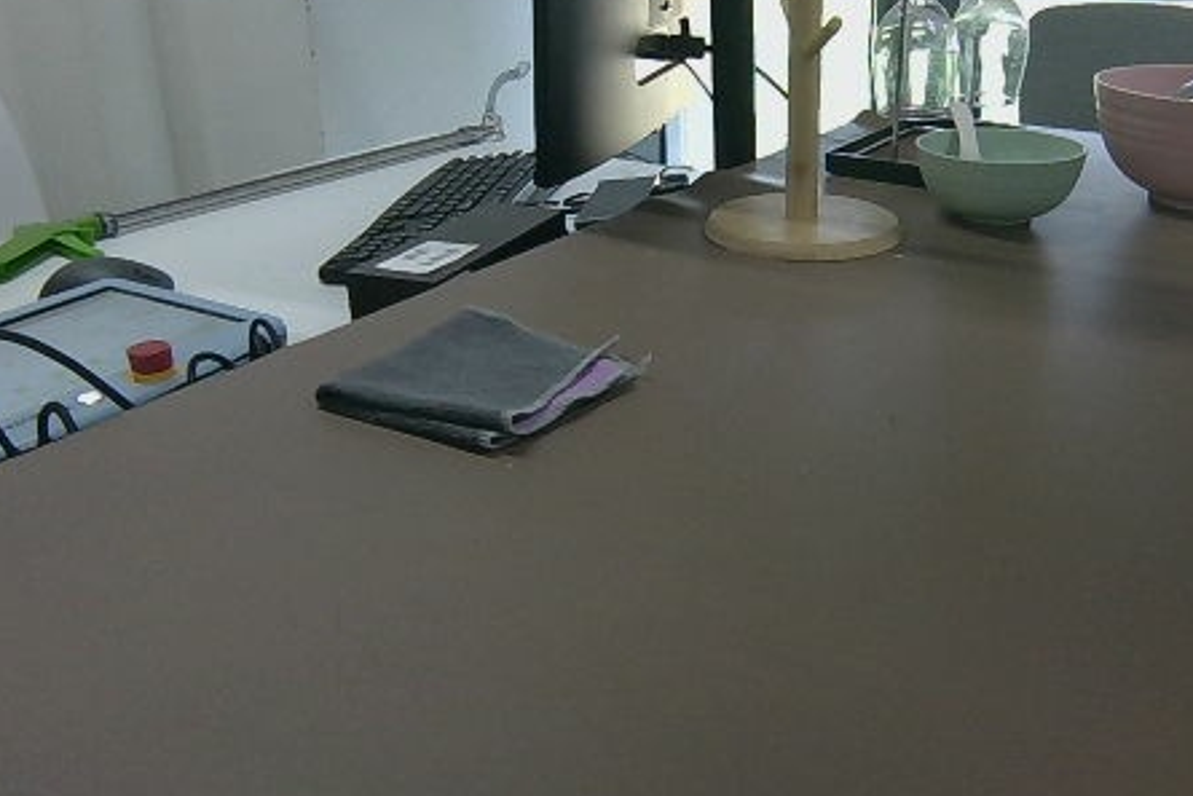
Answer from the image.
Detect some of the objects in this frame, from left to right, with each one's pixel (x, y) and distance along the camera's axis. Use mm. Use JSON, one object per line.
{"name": "black keyboard", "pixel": [457, 186], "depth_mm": 1347}
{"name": "gray folded cloth", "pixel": [481, 379], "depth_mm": 639}
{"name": "green bowl", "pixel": [1020, 175], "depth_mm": 931}

